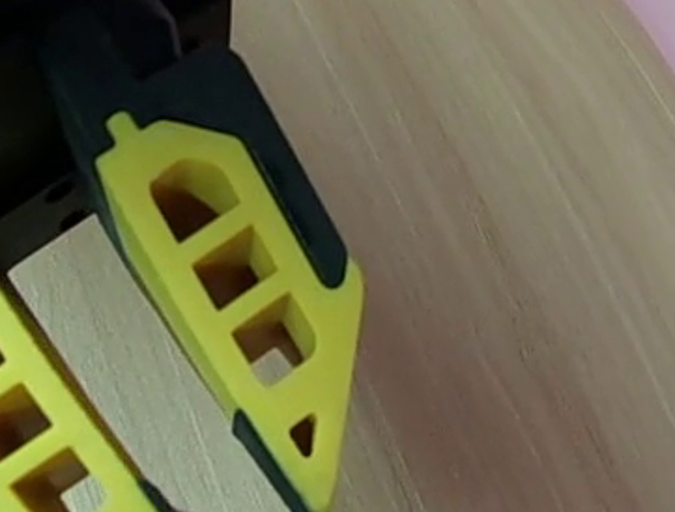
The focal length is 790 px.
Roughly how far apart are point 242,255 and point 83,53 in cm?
3.8

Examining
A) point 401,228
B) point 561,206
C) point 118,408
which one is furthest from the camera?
point 561,206

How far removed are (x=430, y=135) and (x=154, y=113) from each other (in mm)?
460

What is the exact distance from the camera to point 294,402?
11.4cm

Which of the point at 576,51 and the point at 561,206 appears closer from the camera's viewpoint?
the point at 561,206

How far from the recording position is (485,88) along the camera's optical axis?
0.591 m

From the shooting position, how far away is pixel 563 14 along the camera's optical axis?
0.663m

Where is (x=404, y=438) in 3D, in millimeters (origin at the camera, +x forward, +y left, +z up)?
(451, -39, -106)

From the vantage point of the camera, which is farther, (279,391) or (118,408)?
(118,408)

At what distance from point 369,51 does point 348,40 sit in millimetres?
18

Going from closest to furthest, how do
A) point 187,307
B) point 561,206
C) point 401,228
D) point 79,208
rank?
point 187,307
point 79,208
point 401,228
point 561,206

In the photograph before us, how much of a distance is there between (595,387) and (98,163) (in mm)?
455

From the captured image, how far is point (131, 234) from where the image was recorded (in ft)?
0.358

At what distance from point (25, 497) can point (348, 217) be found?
1.356 feet

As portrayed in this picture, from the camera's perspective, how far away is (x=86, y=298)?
1.431 ft

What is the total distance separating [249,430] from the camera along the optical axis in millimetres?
112

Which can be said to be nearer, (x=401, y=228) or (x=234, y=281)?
(x=234, y=281)

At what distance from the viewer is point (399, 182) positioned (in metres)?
0.530

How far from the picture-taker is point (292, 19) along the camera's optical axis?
572 mm

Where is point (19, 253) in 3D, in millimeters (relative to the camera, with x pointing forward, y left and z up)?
(153, 65, 1)

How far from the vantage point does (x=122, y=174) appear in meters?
0.108

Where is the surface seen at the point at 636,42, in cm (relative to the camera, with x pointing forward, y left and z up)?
(67.8, -28.0, 20.0)

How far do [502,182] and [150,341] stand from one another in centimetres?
27.2
